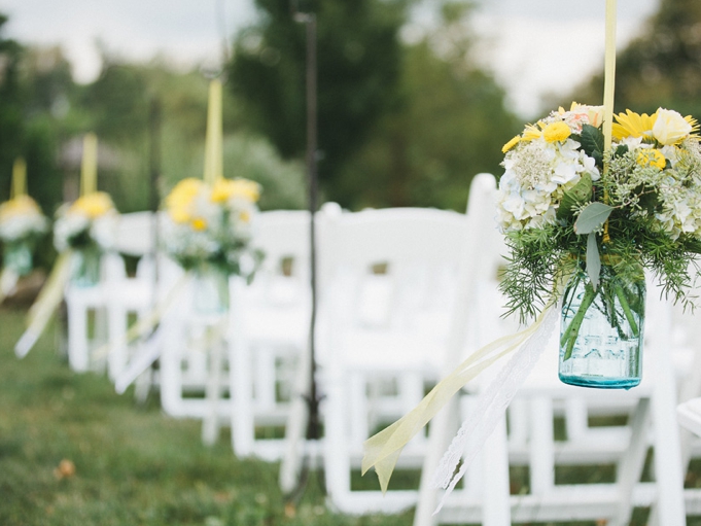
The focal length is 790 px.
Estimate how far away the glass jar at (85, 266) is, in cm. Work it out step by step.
Endpoints: (87, 247), (87, 286)
Physical span: about 27.5 cm
Span in pixels = 286 - 247 = 39 px
Depth = focal length * physical span / span in pixels = 790 * 27.5 / 39 = 557.1 cm
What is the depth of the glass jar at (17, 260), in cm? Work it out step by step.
Endpoints: (19, 241), (19, 276)
Physical span: about 30.3 cm
Span in pixels = 276 - 241 = 35 px
Depth = focal length * physical span / span in pixels = 790 * 30.3 / 35 = 683.9 cm
